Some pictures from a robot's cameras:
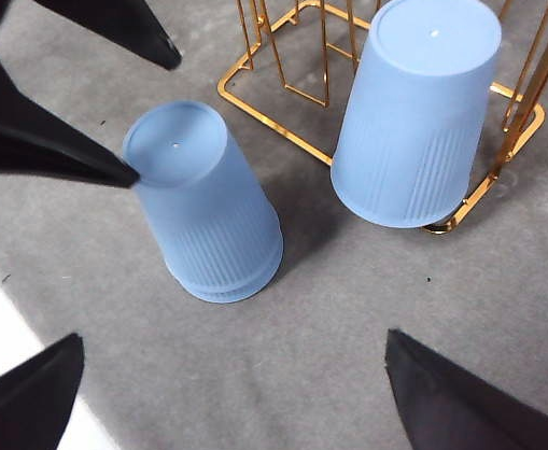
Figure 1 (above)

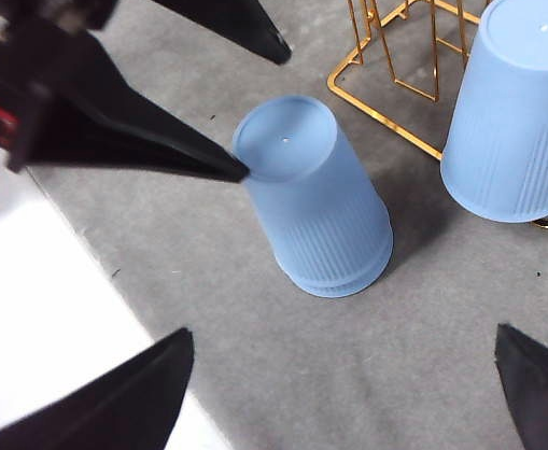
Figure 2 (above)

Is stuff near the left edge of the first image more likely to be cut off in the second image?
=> No
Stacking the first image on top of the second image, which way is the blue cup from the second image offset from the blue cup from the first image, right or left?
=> Right
